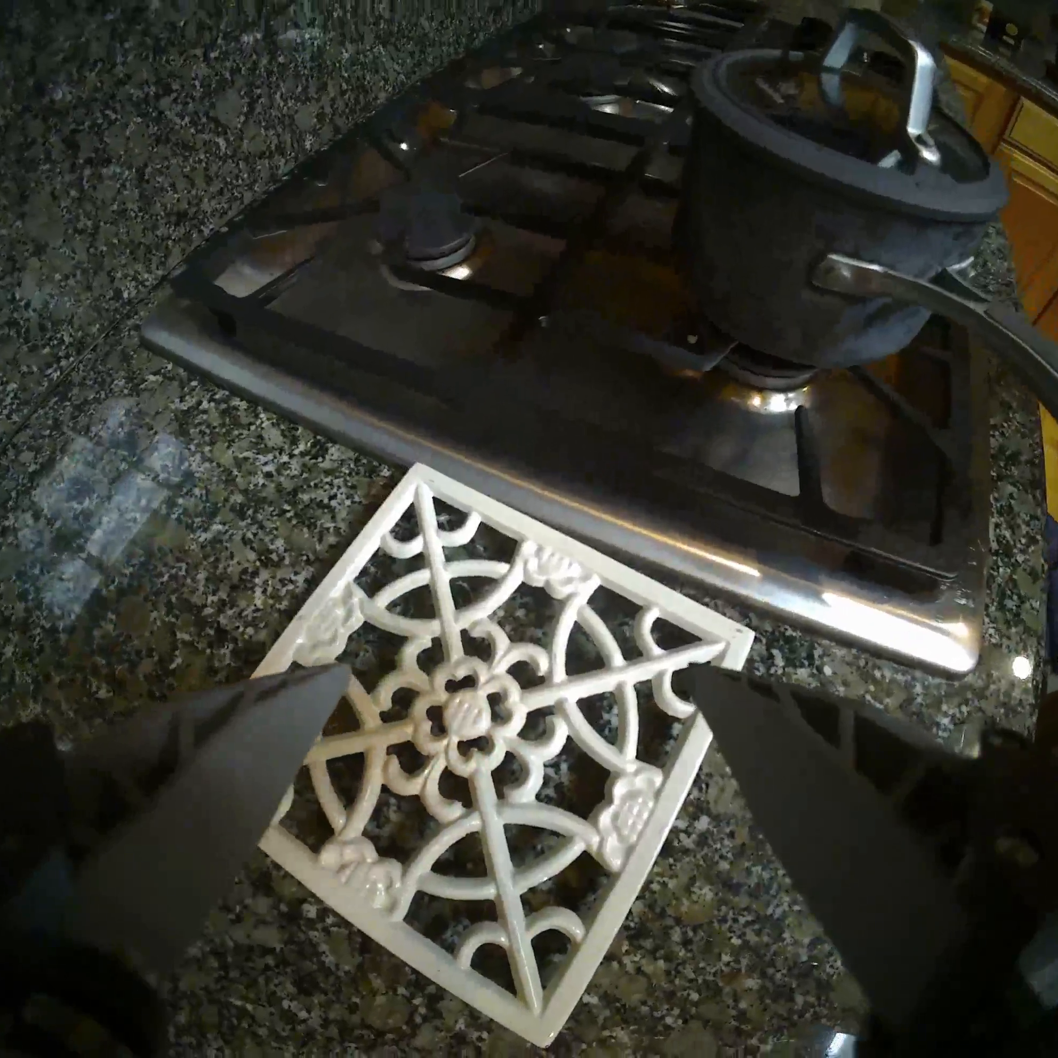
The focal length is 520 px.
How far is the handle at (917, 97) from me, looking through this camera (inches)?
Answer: The camera is 5.8 in from the handle at (917, 97).
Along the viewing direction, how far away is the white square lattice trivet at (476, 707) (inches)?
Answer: Depth: 7.8 in.
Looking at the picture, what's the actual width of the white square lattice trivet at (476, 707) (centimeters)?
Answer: Looks like 17.0 cm.
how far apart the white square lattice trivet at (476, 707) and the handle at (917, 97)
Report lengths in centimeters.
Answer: About 29.5 cm apart.
